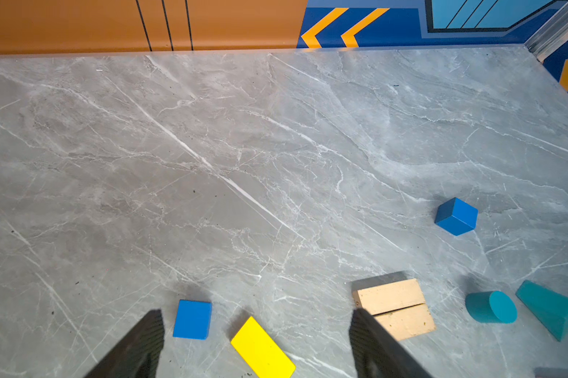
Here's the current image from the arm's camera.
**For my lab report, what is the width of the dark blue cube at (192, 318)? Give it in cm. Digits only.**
3.2

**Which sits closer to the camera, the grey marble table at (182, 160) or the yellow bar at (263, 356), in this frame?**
yellow bar

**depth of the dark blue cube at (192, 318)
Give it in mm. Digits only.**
228

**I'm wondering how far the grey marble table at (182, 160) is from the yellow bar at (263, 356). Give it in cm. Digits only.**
23.5

